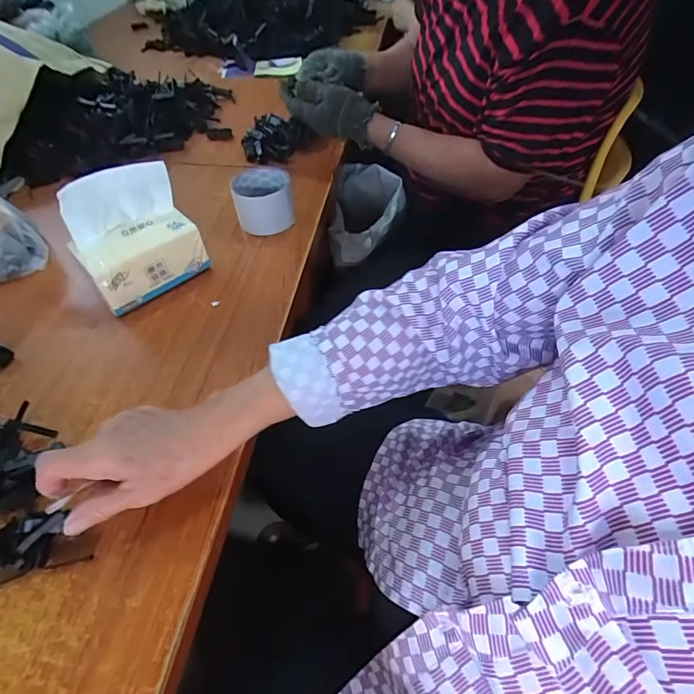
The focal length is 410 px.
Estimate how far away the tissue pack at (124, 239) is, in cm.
50.2
